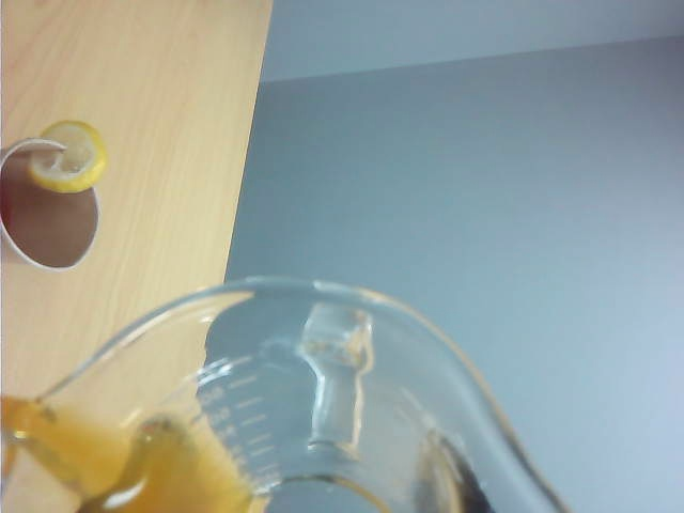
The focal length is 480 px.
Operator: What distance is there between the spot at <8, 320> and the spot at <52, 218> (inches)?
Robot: I'd say 4.0 in.
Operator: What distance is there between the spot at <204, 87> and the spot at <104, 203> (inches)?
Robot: I'd say 10.8 in.
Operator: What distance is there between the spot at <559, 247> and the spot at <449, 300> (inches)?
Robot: I'd say 17.5 in.
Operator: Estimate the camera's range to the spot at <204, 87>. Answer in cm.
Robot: About 66.1 cm from the camera.
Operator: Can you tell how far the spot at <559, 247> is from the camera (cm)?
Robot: Around 177.7 cm.
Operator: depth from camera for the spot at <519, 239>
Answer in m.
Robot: 1.831 m or so.
